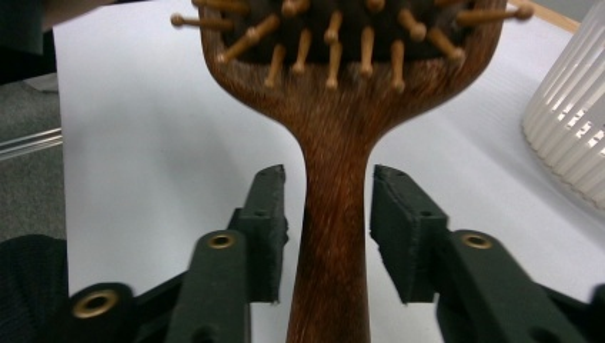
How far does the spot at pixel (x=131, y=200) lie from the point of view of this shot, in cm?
I'd say 18.2cm.
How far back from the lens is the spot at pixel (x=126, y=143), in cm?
I'd say 21.1cm.
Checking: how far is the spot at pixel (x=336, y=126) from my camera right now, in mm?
About 85mm from the camera.
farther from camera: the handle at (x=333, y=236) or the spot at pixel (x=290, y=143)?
The spot at pixel (x=290, y=143) is the more distant one.
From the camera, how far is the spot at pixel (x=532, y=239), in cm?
Estimated at 17.6cm.
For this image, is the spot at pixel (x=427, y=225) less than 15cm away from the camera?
Yes
